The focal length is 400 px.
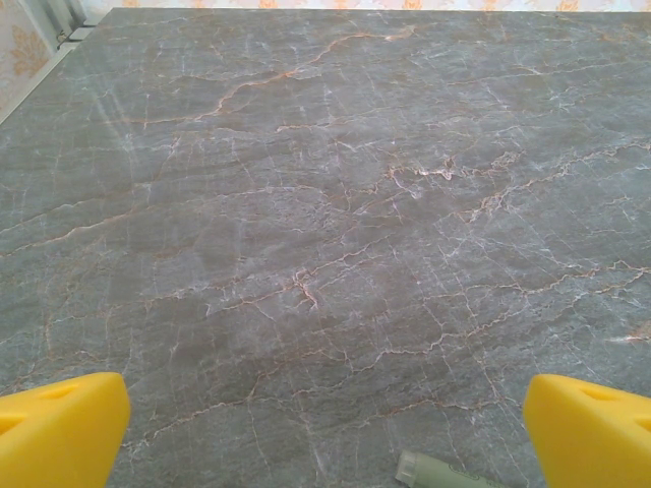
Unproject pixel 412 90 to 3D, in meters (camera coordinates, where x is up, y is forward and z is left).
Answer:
(0.110, 0.284, -0.066)

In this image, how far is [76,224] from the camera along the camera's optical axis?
0.718 ft

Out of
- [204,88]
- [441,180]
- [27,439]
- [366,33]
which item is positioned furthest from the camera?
[366,33]

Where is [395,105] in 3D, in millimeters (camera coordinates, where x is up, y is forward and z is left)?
(96, 275, -51)

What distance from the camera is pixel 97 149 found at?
257 millimetres

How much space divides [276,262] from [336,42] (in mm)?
225

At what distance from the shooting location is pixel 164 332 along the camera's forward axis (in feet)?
0.583

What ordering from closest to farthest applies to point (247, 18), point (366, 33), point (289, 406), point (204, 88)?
point (289, 406)
point (204, 88)
point (366, 33)
point (247, 18)

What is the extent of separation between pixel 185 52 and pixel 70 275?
220mm

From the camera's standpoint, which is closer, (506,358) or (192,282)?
(506,358)

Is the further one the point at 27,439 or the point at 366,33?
the point at 366,33

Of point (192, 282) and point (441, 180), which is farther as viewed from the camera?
point (441, 180)

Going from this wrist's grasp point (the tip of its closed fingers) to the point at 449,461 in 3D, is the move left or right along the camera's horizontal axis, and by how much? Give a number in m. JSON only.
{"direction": "right", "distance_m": 0.045}

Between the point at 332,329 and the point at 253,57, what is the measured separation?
245mm

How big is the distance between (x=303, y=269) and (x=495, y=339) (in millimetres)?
92

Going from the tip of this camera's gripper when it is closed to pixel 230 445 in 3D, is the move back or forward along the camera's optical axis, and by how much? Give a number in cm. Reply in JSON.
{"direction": "forward", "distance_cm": 5.6}

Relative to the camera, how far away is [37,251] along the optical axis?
20.8 cm

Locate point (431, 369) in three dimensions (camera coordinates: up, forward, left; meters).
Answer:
(-0.051, 0.164, -0.046)

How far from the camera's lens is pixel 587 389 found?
0.080m

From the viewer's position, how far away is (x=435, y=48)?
320 millimetres

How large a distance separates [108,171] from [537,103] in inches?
11.22

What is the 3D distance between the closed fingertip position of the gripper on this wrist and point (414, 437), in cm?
7.5

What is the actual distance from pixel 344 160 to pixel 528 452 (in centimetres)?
17.2

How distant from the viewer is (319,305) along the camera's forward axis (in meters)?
0.184

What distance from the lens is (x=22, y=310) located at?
0.187 meters

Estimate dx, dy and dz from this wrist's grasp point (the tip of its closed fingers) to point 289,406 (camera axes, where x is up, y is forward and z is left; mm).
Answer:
(-29, 64, 13)

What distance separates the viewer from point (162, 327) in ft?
0.589
